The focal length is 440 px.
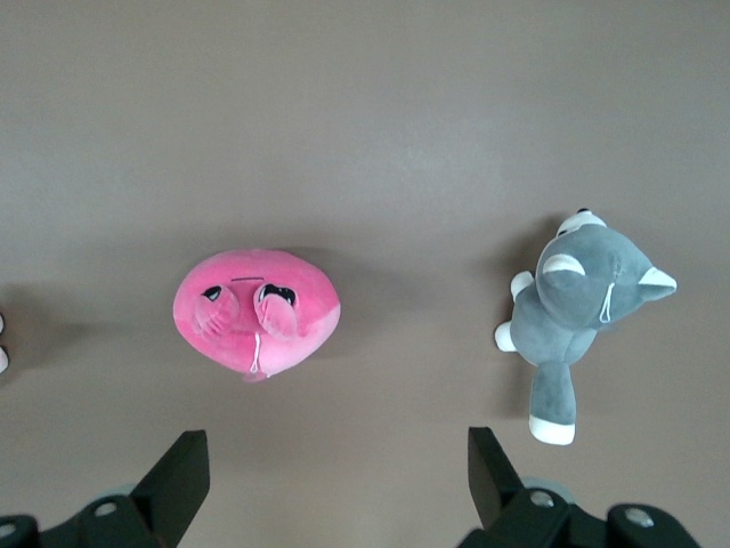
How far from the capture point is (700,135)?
57.7 cm

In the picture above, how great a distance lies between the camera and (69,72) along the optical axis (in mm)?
546

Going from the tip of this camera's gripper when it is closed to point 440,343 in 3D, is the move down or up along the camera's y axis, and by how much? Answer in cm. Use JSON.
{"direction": "down", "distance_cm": 3.5}

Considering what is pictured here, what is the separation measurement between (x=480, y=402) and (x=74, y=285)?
0.59 metres

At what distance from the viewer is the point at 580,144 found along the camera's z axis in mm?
576

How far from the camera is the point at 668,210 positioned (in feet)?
1.95

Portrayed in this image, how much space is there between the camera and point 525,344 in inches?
21.84

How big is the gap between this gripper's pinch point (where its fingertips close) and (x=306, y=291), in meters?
0.32

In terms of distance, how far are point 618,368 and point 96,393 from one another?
2.452ft

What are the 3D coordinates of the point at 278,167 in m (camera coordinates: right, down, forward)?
(-0.115, -0.141, 0.572)

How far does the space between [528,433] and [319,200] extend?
1.482 ft

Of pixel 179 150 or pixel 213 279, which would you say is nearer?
pixel 213 279

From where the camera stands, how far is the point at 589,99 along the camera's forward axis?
566mm

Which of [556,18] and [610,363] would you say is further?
[610,363]

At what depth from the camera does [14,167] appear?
0.56 meters

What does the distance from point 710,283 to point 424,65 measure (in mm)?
496

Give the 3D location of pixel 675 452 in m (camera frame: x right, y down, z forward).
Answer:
(0.463, 0.266, 0.657)

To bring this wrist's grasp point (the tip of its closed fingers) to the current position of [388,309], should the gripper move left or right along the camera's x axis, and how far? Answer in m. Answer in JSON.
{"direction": "right", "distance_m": 0.039}

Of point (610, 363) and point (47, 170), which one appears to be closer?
point (47, 170)

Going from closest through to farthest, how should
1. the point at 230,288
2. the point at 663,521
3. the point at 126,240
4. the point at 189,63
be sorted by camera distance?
the point at 663,521, the point at 230,288, the point at 189,63, the point at 126,240

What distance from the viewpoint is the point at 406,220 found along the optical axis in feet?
1.93

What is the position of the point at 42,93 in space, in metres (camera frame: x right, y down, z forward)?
(-0.408, -0.229, 0.549)

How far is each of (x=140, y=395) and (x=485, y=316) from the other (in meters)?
0.50

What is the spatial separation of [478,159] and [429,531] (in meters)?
0.56

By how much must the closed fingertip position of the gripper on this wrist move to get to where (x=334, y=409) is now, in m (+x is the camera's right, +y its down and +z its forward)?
(-0.037, 0.132, 0.470)

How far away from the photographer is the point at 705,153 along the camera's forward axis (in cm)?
58.1

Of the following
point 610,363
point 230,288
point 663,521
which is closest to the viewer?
point 663,521
